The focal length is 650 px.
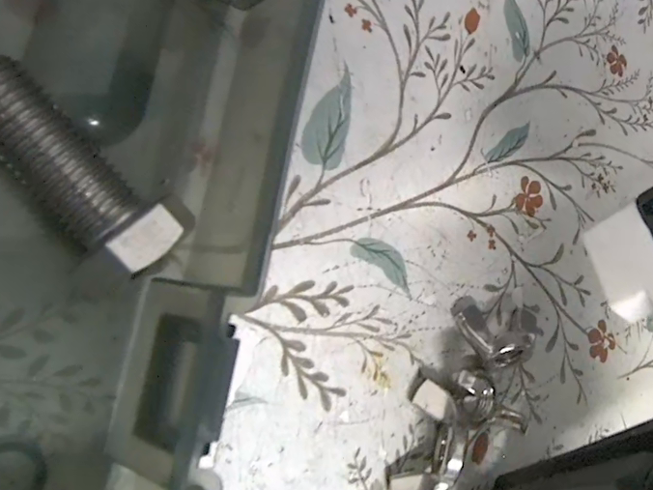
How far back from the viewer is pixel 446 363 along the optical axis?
235 millimetres

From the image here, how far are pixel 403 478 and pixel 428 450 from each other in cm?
1.5

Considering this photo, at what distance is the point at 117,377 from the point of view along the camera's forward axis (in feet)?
0.61

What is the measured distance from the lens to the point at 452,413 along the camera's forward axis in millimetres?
223

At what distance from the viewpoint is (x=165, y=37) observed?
19.2cm

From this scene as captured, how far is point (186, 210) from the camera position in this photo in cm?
18.6

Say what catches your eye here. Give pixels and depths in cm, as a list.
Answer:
- silver bolt [53, 165]: 16.6 cm

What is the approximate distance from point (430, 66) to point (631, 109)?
12.4cm

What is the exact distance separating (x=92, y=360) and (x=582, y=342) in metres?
0.18

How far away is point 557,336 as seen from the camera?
0.861ft

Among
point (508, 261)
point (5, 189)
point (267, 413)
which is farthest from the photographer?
point (508, 261)

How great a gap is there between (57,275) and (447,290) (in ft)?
0.38

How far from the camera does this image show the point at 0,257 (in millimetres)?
176

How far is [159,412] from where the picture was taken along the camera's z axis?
0.16 metres

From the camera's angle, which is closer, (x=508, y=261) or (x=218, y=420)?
(x=218, y=420)

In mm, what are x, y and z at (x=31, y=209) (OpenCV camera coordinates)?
(-62, -8, 179)

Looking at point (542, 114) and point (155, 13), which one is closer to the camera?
point (155, 13)

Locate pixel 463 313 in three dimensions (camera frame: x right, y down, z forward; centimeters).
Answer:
(4.9, 2.3, 23.2)
